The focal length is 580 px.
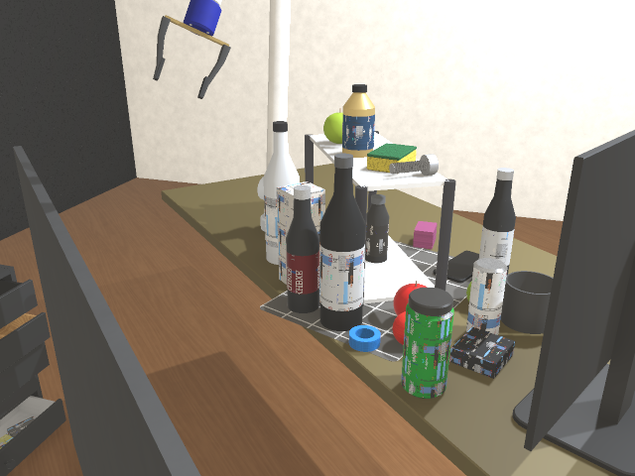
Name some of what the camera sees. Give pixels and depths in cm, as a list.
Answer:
- jar [427, 342]: 78.8 cm
- bottle [303, 256]: 101.1 cm
- can [486, 295]: 93.2 cm

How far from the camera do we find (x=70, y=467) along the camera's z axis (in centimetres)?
178.6

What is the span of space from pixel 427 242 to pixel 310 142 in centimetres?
36.3

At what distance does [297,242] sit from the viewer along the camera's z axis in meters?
1.004

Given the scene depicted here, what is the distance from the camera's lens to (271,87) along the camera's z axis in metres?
1.316

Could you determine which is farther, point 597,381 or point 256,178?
point 256,178

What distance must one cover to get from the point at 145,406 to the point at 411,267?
772 mm

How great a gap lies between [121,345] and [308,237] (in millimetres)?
435

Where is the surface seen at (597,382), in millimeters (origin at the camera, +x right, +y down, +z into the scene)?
(413, 212, 849)

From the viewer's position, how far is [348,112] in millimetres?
1155

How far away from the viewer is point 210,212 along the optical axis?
1556 mm

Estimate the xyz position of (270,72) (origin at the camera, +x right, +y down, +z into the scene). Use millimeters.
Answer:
(-107, -375, 1309)

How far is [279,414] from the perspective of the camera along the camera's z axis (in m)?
2.016

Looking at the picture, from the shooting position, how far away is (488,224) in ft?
3.686

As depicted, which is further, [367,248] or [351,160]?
[367,248]

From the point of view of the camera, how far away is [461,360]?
2.947ft

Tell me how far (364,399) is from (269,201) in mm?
1139

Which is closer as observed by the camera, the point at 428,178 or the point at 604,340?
the point at 604,340
